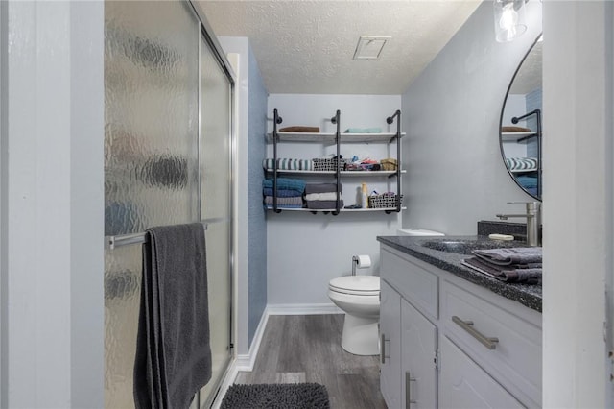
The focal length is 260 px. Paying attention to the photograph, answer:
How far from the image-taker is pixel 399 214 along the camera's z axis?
8.39 feet

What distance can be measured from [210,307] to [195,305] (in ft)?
1.33

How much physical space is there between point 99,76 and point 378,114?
97.0 inches

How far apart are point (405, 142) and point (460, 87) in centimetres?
85

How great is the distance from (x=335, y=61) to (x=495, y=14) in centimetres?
103

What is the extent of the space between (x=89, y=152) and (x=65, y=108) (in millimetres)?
65

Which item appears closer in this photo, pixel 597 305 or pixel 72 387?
pixel 597 305

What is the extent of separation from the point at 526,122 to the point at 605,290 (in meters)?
1.21

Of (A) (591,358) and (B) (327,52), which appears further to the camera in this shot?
(B) (327,52)

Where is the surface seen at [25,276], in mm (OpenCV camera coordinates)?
(-369, 94, 343)

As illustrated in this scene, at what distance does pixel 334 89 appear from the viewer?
2.43 metres

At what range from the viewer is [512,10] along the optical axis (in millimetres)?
1167

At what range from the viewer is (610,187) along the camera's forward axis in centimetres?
28

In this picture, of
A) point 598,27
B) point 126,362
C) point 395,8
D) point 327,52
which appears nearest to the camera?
point 598,27

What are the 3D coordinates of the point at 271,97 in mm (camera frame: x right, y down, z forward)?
(-337, -1030, 2521)

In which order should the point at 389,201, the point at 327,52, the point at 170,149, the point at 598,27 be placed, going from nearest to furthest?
1. the point at 598,27
2. the point at 170,149
3. the point at 327,52
4. the point at 389,201

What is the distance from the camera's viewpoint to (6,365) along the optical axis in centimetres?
34

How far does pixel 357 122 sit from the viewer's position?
255 cm

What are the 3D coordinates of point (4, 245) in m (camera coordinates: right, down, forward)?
(-0.39, 0.05, 0.34)

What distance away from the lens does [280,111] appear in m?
2.52

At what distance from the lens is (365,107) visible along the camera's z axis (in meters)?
2.55

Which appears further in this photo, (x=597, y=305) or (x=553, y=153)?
(x=553, y=153)

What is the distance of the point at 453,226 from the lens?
1.71 metres
